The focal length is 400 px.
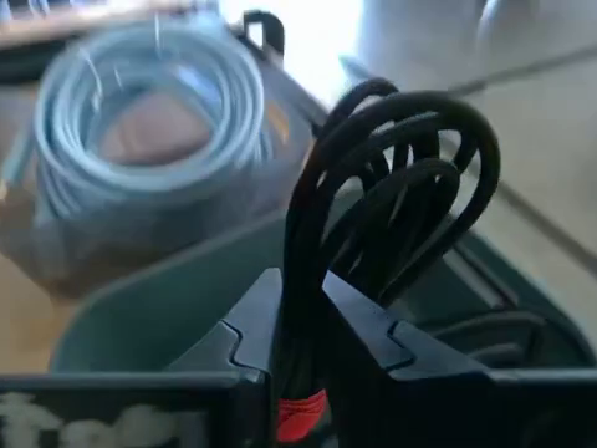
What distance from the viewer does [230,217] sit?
26.0cm

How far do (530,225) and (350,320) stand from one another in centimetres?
154.7

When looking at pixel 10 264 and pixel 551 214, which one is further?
pixel 551 214

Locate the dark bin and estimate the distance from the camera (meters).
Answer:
(146, 330), 0.209 meters

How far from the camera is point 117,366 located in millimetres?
196

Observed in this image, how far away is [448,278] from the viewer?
0.234m

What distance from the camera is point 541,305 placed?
20.9 cm

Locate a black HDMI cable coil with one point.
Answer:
(393, 187)

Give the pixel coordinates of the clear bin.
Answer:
[8,237]

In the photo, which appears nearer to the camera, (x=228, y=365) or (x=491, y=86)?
(x=228, y=365)

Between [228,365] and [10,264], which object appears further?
[10,264]

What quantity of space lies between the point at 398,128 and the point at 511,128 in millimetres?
1921

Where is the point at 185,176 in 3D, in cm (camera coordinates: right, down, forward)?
(-6.5, -2.8, 23.1)

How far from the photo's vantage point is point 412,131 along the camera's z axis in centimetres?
9.6

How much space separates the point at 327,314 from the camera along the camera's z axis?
94 millimetres

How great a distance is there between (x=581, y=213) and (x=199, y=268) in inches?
64.93

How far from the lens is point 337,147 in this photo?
0.093 metres

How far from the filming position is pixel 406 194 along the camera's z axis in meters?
0.113

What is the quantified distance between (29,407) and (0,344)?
0.258 meters

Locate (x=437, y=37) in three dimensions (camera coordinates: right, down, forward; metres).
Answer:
(0.735, -0.990, 2.211)
